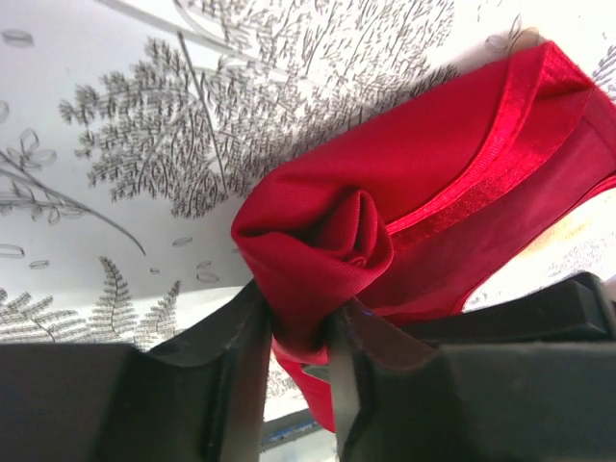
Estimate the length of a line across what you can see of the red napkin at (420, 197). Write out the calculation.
Physical size ≈ 12.6 cm
Edge pixels: (274, 325), (573, 64)
Apparent size = √((573 − 274)² + (325 − 64)²) = 397 px
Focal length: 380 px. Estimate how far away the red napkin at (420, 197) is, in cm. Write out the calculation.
Depth = focal length × physical size / apparent size = 380 × 12.6 / 397 = 12.1 cm
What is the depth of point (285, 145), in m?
0.104
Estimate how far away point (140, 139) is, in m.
0.085
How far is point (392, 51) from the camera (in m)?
0.095
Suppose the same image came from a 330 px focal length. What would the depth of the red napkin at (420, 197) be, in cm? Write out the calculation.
Depth = focal length × physical size / apparent size = 330 × 12.6 / 397 = 10.5 cm
